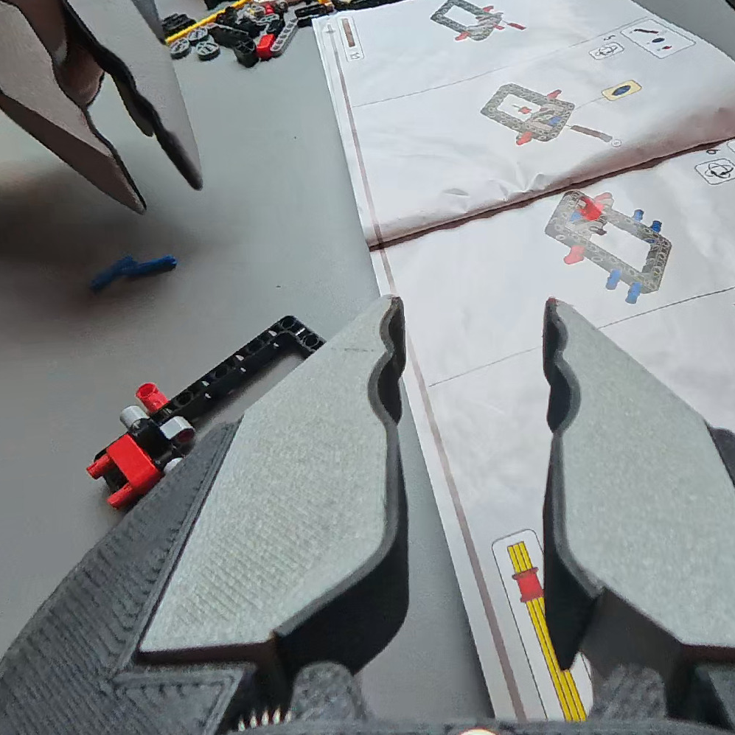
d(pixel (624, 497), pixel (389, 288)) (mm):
183
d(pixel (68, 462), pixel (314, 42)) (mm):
327
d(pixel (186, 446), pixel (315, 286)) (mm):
86
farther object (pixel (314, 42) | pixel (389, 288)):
pixel (314, 42)
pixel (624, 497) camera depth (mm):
76
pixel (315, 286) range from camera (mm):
271
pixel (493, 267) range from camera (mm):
241
